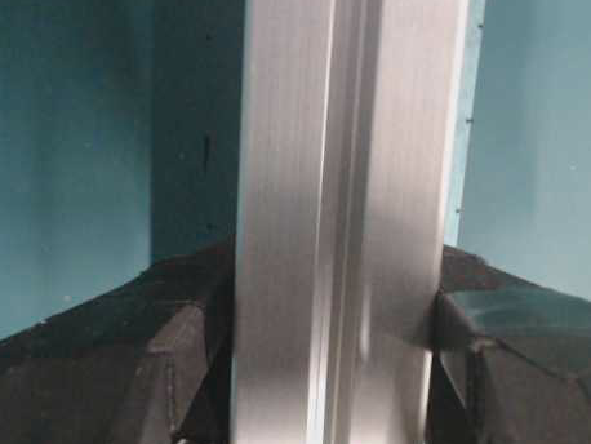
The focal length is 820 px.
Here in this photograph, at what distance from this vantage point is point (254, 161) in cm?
11.3

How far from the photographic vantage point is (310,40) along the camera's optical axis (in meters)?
0.111

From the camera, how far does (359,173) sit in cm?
11.4

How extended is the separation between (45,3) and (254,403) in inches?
3.87

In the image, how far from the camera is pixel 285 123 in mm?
113

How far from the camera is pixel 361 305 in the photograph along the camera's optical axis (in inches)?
4.56

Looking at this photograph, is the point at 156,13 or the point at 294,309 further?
the point at 156,13

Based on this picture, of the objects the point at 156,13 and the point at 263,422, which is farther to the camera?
the point at 156,13

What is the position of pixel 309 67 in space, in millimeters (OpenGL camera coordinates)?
(2, 21, -112)

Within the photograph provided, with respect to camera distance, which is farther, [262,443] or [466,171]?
[466,171]

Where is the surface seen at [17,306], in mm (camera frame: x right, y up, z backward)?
(-62, -19, -187)

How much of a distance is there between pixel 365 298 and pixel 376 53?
34mm

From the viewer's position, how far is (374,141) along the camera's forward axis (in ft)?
0.366

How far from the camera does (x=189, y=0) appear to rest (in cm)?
16.8

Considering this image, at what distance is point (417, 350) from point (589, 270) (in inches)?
3.15

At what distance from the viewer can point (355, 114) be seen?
113 mm

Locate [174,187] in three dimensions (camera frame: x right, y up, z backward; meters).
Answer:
(-0.026, 0.007, -0.178)

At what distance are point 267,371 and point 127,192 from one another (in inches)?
2.93

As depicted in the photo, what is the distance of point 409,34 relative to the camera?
110 mm

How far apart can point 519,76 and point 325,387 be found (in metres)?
0.085

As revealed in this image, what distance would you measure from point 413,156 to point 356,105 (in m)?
0.011
